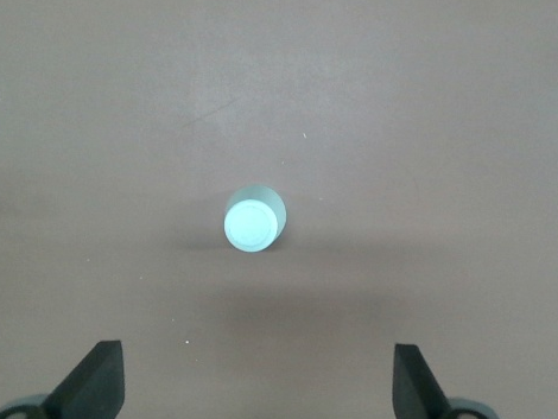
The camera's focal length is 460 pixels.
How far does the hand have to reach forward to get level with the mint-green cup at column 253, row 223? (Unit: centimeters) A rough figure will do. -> 32
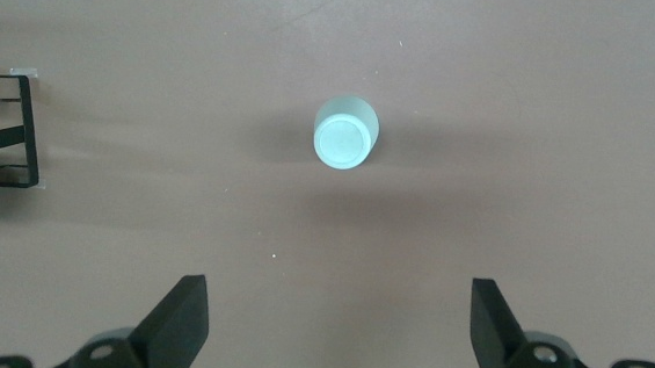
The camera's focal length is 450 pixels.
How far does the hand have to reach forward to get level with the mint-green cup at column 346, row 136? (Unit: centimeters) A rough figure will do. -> 28
